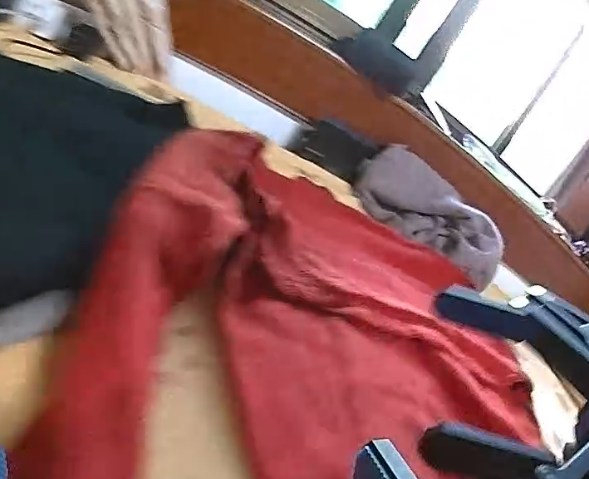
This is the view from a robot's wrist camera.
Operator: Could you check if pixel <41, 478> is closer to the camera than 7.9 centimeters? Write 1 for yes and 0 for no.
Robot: 0
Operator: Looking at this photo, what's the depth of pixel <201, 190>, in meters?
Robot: 0.302
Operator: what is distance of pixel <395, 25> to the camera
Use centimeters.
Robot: 82.9
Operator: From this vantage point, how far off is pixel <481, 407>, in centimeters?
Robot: 43.2
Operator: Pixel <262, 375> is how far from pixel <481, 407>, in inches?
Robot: 9.6
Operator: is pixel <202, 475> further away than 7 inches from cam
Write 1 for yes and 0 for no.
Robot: 1
